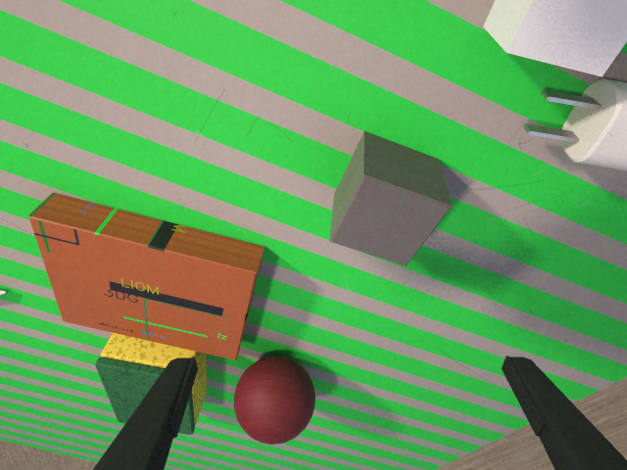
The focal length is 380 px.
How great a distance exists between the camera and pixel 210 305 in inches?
8.55

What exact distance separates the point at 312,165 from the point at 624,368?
0.820ft

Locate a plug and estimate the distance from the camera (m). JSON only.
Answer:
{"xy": [592, 124], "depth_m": 0.133}

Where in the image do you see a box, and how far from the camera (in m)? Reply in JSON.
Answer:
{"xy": [146, 275], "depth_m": 0.206}

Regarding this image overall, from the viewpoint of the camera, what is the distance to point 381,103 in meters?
0.153

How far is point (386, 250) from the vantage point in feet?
0.515

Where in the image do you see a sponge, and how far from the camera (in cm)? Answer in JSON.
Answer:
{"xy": [139, 370], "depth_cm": 24.4}

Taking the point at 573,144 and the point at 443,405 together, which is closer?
the point at 573,144

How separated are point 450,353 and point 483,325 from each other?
0.036m

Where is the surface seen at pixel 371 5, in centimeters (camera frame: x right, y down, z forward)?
(2.0, -7.8, 13.1)

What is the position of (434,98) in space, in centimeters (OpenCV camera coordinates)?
(4.7, -5.3, 14.9)

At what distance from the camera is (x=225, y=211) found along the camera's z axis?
198 millimetres

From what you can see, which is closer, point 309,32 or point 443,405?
point 309,32

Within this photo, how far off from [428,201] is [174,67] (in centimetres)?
11.1

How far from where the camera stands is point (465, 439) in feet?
1.138

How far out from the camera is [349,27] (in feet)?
0.446

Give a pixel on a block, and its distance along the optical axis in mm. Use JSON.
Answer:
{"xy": [388, 200], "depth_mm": 140}

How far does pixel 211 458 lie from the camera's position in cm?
45.1

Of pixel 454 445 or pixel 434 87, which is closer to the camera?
pixel 434 87

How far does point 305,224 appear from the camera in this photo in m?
0.198

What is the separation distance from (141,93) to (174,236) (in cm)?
7.2

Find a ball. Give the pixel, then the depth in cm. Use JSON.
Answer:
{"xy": [274, 399], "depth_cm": 24.3}
